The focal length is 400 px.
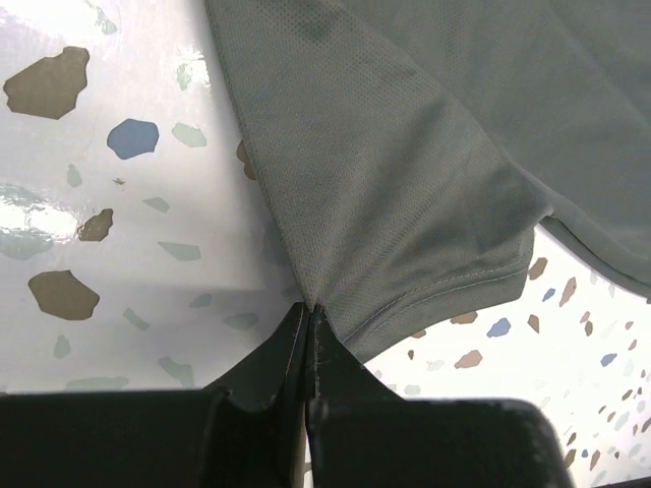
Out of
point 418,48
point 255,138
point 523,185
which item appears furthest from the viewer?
point 523,185

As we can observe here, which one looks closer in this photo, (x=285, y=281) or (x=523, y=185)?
(x=285, y=281)

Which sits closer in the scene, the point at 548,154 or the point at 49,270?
the point at 49,270

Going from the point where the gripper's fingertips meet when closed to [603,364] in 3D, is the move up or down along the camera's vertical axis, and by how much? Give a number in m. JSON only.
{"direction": "down", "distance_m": 0.065}

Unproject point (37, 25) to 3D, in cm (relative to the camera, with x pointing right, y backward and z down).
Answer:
(-8.3, -11.0, -6.2)

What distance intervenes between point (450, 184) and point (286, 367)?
12.9 centimetres

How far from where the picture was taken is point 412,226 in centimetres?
17.6

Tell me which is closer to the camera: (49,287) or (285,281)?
(49,287)

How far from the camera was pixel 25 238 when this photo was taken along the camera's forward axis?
123 millimetres

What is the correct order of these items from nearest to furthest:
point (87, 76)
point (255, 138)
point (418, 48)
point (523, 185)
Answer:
point (87, 76)
point (255, 138)
point (418, 48)
point (523, 185)

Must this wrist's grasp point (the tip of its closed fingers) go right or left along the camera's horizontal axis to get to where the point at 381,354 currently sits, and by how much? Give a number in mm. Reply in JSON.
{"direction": "right", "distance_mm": 33}

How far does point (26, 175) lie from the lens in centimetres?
11.8

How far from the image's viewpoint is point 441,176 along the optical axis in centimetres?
17.9

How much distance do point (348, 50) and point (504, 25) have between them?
0.084 meters

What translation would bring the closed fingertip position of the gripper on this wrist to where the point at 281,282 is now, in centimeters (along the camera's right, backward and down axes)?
(-1.3, -1.6, -1.0)

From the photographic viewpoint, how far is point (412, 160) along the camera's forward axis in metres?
0.171

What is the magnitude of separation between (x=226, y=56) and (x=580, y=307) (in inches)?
10.37

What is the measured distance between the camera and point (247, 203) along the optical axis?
15.0 centimetres

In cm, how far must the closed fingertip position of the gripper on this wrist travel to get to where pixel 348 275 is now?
2.7

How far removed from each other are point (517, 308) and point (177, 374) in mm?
190

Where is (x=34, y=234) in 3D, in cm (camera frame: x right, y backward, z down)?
(-9.4, -12.3, -0.4)

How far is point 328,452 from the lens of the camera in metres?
0.031

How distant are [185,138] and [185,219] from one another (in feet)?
0.092

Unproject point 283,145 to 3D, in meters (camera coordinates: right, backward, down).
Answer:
(-0.018, -0.147, -0.038)

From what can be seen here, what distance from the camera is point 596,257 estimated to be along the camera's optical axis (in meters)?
0.255

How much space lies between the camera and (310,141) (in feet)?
0.497
